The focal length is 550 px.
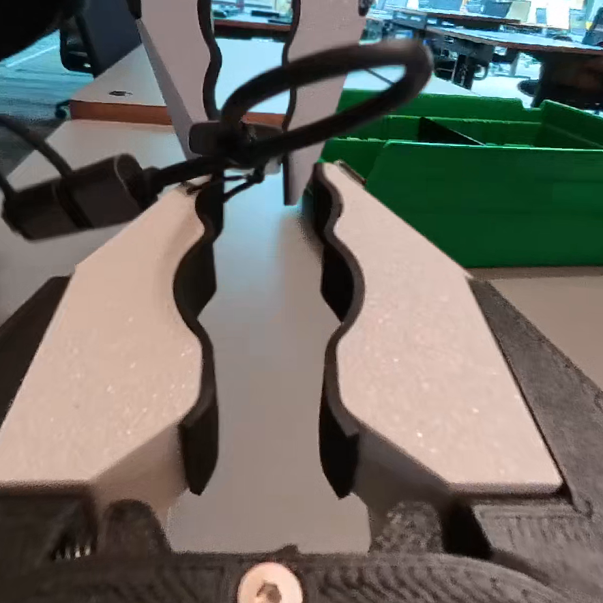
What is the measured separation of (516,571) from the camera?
0.189 feet

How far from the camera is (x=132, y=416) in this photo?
0.072 meters

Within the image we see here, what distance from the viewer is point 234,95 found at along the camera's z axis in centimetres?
11.1

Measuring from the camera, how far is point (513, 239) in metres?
0.435

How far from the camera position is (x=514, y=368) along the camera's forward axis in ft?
0.267

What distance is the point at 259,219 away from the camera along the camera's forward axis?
480 mm

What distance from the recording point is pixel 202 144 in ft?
0.415

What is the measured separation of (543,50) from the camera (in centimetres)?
298.2

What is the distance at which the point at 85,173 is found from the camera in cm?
12.8
